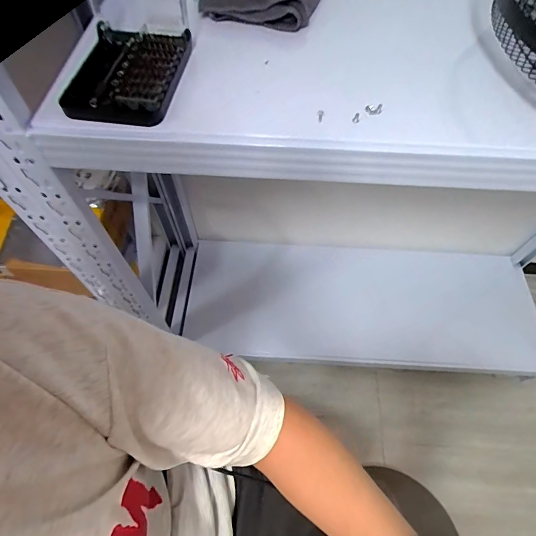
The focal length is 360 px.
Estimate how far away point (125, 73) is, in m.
0.39
